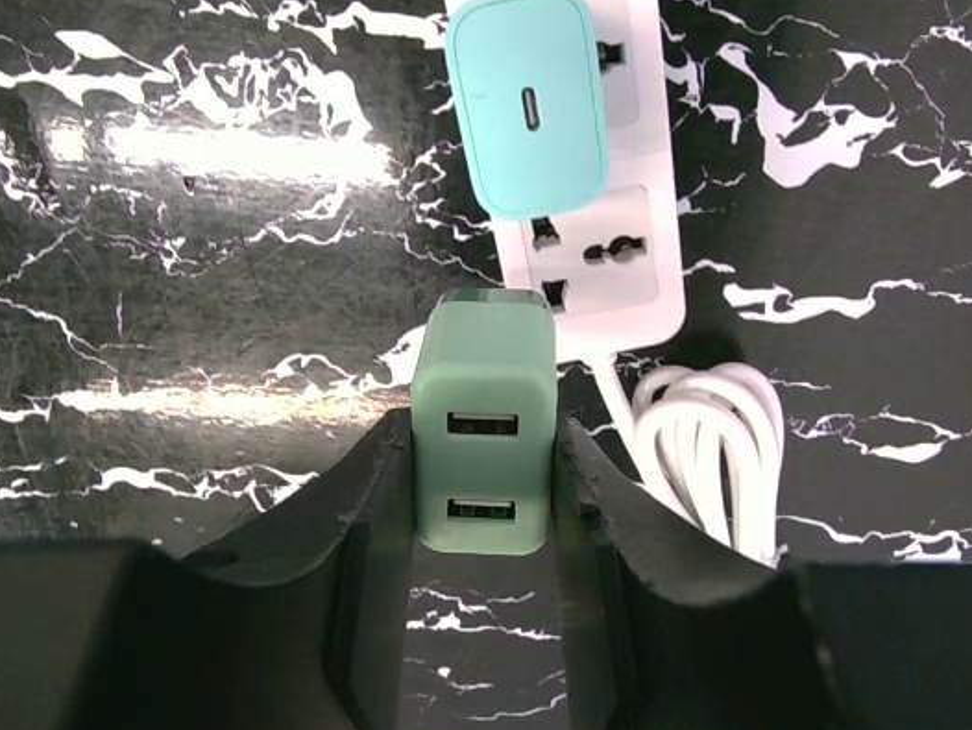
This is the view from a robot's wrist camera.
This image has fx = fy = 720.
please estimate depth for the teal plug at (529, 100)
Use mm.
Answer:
136 mm
